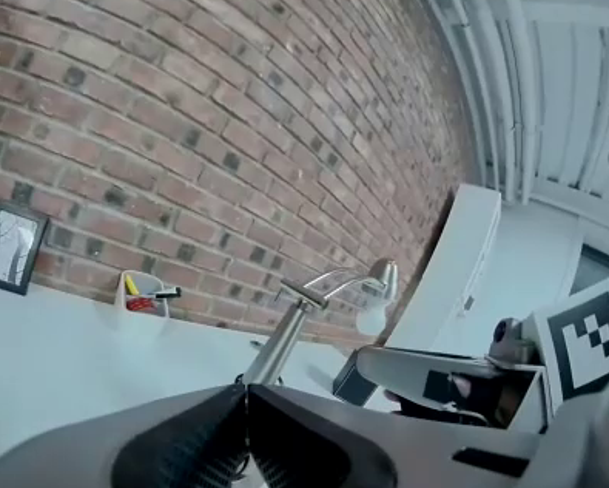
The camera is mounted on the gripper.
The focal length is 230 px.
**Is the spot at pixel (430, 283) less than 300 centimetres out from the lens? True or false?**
True

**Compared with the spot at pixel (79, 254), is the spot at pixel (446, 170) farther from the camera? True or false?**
True

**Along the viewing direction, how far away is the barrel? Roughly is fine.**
I can't see the barrel here.

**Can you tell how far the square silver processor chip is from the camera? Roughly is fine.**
I can't answer that: there isn't a square silver processor chip in the photo.

